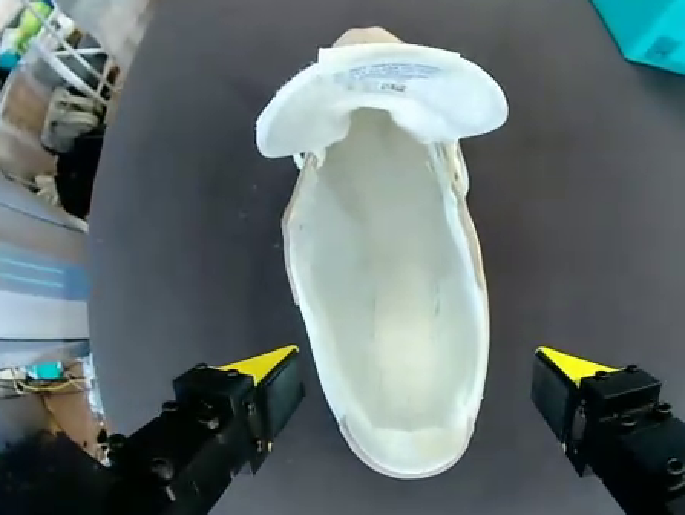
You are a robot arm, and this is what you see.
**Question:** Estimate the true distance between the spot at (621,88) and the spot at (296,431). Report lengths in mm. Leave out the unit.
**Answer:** 450

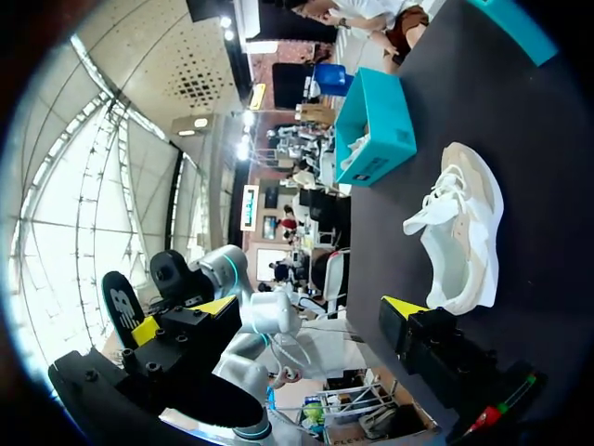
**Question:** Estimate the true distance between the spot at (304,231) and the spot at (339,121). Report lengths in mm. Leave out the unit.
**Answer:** 2406

